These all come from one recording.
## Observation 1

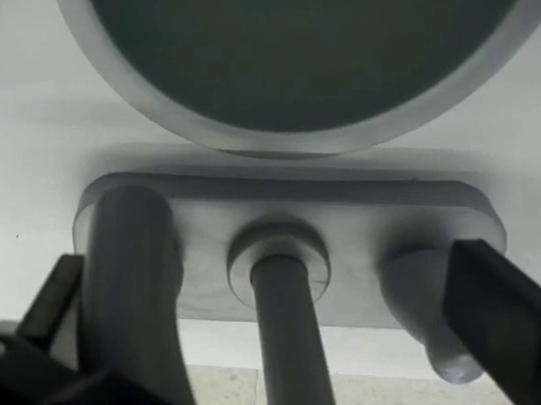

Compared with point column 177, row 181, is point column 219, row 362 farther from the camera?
Yes
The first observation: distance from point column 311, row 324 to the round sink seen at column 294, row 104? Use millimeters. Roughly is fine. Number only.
76
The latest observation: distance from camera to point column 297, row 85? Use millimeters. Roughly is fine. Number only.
237
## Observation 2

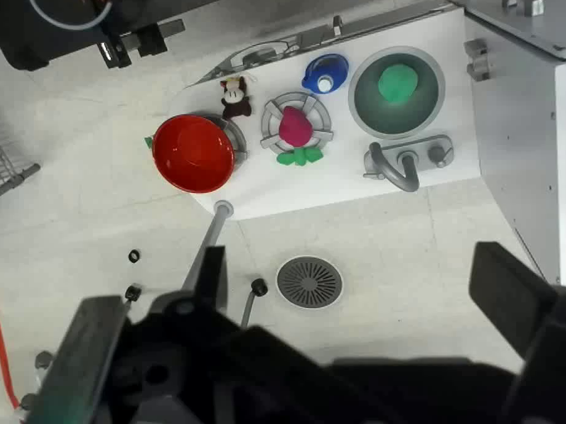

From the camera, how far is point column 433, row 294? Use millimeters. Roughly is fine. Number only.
1590
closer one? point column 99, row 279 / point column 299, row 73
point column 299, row 73
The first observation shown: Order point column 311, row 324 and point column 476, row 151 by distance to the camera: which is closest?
point column 311, row 324
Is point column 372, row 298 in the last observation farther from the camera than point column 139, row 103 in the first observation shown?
Yes
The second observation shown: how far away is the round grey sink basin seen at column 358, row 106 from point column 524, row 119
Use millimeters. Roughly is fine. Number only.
355
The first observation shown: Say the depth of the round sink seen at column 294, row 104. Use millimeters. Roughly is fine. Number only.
238
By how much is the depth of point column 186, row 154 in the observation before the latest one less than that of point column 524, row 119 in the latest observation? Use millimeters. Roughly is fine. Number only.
259
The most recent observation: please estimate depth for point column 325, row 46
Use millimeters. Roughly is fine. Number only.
795
